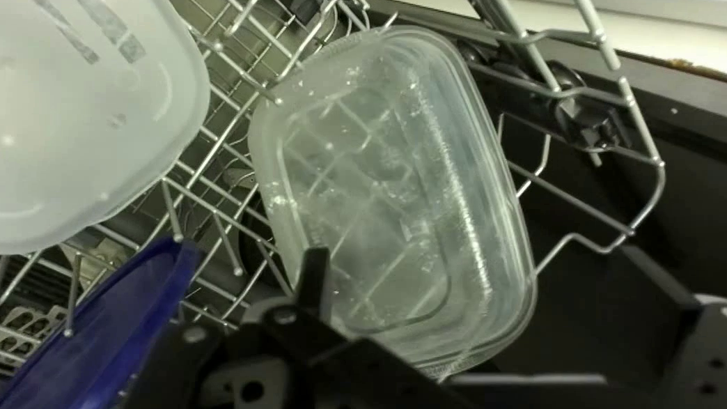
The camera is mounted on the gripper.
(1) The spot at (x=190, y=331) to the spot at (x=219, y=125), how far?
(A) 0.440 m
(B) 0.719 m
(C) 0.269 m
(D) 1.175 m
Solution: C
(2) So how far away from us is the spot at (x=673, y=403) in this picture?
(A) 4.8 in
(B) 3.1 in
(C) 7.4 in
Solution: B
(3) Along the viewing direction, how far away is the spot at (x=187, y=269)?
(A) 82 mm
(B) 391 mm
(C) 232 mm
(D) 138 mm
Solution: C
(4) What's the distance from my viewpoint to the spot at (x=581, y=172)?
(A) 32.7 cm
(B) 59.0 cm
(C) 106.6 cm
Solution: A
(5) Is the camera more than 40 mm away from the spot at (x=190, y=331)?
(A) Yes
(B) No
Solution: A
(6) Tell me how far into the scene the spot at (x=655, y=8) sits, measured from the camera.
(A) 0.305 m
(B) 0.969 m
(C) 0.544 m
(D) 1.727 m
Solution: A
